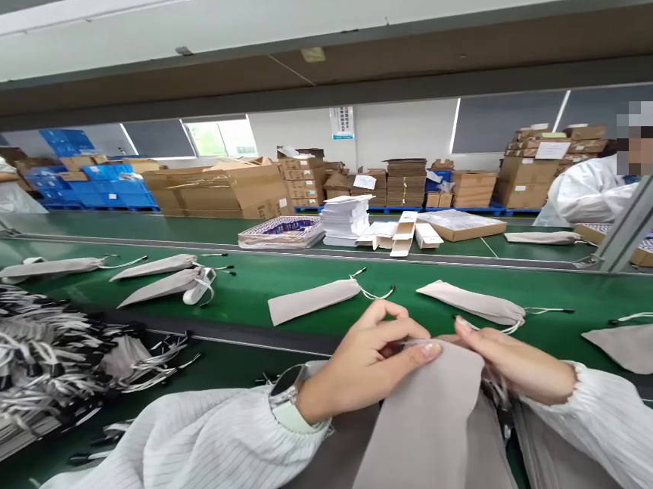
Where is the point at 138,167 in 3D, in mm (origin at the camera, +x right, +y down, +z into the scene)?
(-3758, -2085, 5372)

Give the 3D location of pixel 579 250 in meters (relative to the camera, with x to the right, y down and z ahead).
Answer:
(0.734, 0.024, 0.580)

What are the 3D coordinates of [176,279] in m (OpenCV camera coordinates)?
(-0.298, 0.093, 0.531)

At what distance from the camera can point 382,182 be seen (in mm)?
3144

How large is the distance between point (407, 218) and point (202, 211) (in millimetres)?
1094

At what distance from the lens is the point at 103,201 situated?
6832 mm

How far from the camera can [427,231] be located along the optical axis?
2.275 feet

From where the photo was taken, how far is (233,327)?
0.447m

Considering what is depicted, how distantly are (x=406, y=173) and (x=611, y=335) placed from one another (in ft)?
10.219

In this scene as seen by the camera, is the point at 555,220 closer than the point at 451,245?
No

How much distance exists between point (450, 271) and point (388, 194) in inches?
112.88

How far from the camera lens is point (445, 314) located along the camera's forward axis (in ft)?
1.328

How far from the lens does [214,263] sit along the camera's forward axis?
2.367 feet

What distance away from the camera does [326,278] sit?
0.579 m

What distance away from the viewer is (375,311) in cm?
21.7

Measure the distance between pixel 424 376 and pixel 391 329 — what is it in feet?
0.166

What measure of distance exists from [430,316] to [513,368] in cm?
25.7

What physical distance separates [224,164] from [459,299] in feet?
4.524

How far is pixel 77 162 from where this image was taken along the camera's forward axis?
5.551 m
